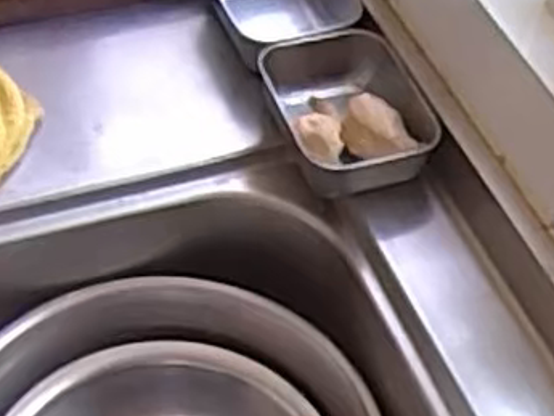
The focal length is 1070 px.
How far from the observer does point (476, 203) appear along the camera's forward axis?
74.7 cm

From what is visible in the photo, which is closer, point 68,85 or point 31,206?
point 31,206

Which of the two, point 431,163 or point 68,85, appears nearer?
point 431,163

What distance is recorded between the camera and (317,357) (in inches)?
30.99

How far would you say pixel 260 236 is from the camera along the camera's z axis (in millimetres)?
798

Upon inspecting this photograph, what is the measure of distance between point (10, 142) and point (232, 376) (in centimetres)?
24.0

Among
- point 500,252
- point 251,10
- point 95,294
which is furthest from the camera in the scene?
point 251,10

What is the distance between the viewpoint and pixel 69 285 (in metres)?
0.805

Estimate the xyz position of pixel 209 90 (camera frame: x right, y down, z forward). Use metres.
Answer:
(-0.053, -0.093, 0.850)

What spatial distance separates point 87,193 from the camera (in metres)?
0.766

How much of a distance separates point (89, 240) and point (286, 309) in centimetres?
15.5

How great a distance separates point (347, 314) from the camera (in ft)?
2.544

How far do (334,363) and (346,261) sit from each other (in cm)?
7.8

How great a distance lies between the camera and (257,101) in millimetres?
852

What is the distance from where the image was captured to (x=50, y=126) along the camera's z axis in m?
0.802

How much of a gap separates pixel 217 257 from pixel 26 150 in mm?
160

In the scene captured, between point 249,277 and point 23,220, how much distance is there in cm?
17.2

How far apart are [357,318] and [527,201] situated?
150 mm

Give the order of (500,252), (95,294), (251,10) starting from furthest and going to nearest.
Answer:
(251,10), (95,294), (500,252)

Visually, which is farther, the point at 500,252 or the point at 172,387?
the point at 172,387

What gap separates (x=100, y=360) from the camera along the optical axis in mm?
814

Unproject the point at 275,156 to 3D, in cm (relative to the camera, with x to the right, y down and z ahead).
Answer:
(-0.1, -3.8, 80.2)

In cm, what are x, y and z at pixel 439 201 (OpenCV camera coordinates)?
(11.8, -0.5, 77.3)
